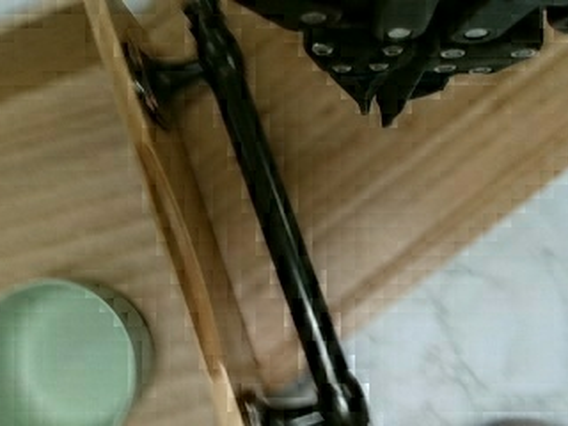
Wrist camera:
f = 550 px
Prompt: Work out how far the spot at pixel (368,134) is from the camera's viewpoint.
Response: roughly 39.9 cm

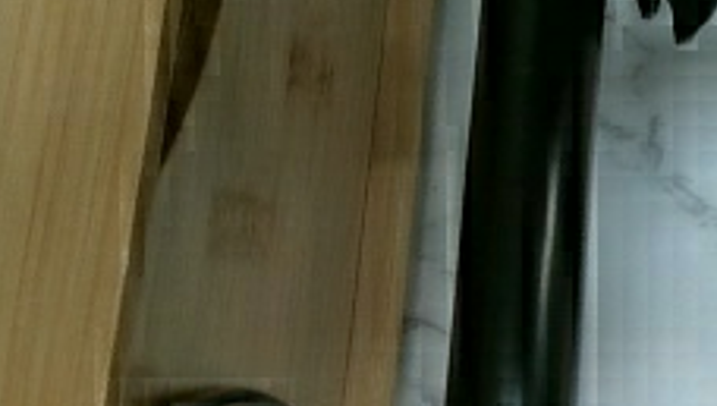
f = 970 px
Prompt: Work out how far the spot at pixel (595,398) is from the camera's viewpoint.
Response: roughly 22.2 cm

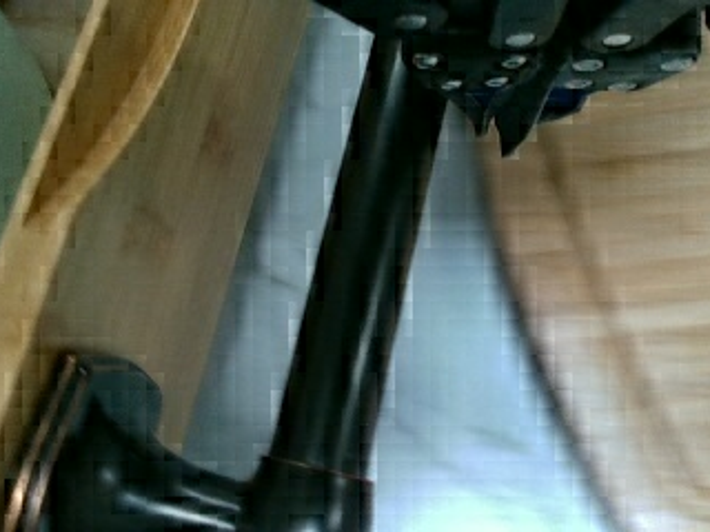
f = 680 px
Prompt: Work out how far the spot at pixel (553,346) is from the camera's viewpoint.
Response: roughly 21.4 cm

